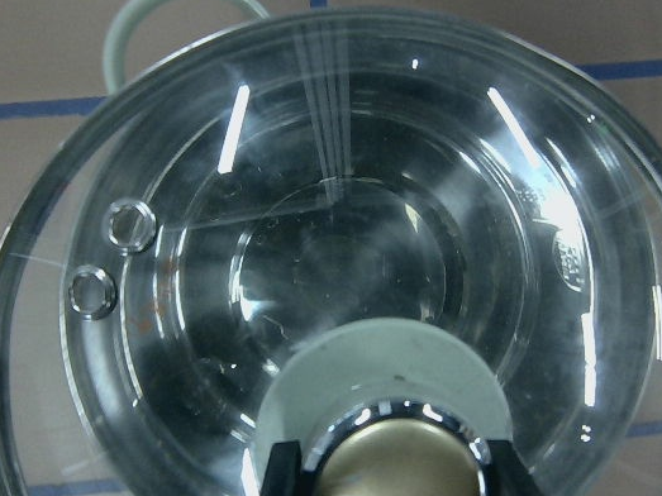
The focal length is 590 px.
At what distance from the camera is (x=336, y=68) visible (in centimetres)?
20.5

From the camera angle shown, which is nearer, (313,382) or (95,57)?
(313,382)

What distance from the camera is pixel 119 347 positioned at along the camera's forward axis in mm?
219

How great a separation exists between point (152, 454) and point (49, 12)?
268 millimetres

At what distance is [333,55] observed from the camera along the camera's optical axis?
0.20 m

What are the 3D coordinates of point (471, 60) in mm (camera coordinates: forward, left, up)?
(195, -47, 63)

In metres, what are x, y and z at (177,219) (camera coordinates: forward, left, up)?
(0.234, 0.061, 0.011)

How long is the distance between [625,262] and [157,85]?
7.05 inches

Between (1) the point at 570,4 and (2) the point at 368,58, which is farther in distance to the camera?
(1) the point at 570,4

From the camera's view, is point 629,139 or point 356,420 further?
point 629,139

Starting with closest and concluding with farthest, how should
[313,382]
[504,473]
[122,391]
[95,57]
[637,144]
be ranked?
[504,473] → [313,382] → [637,144] → [122,391] → [95,57]

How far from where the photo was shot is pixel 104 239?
0.20m

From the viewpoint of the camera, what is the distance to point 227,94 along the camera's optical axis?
0.665ft

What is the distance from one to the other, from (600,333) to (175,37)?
0.927 ft

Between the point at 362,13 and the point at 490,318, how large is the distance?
0.16 meters

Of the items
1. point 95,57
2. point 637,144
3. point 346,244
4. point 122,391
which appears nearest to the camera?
point 637,144

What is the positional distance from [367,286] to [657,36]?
0.25m

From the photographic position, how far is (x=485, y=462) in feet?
0.45

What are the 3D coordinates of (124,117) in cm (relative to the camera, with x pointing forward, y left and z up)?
(18.8, 6.5, 4.1)

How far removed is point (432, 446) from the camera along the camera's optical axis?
0.14 m

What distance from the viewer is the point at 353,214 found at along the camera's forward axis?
0.909ft

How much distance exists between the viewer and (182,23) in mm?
352
